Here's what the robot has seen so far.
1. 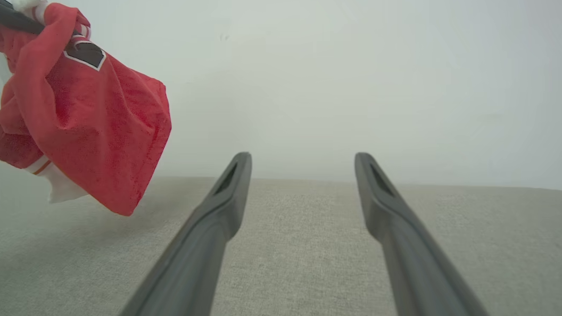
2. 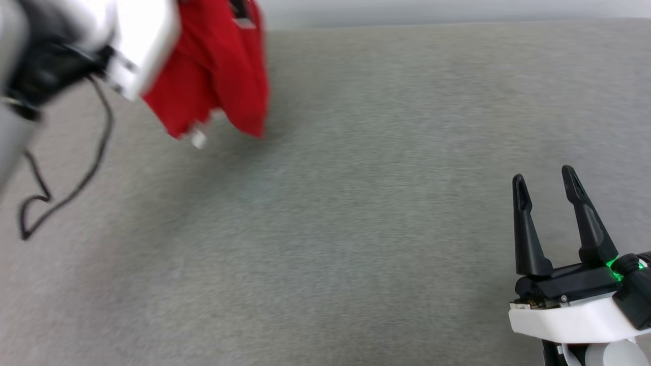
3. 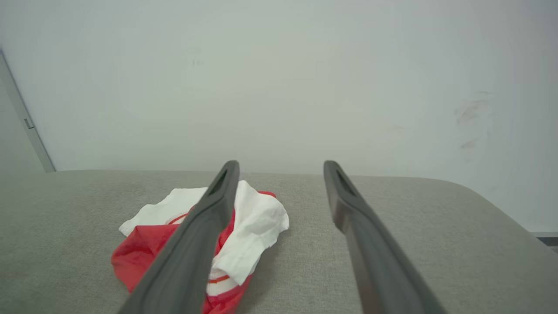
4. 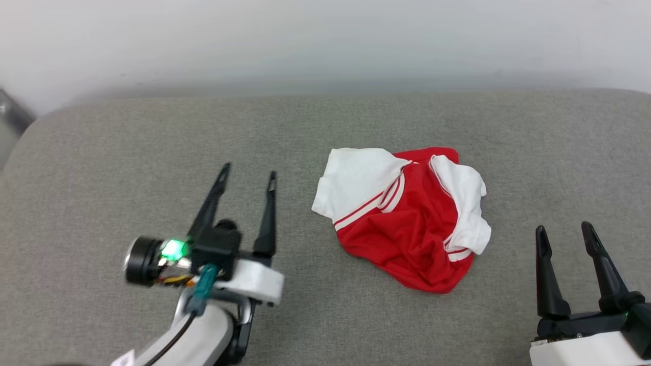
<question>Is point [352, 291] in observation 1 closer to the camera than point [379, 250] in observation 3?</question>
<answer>no</answer>
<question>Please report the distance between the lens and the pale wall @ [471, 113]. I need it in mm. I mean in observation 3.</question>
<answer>539</answer>
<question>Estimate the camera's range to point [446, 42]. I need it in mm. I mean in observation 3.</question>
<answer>487</answer>
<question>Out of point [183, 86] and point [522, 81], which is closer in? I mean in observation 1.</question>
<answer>point [522, 81]</answer>
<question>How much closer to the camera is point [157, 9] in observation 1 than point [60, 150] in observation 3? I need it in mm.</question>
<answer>186</answer>
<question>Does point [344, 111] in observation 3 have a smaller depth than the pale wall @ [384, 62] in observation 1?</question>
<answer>no</answer>
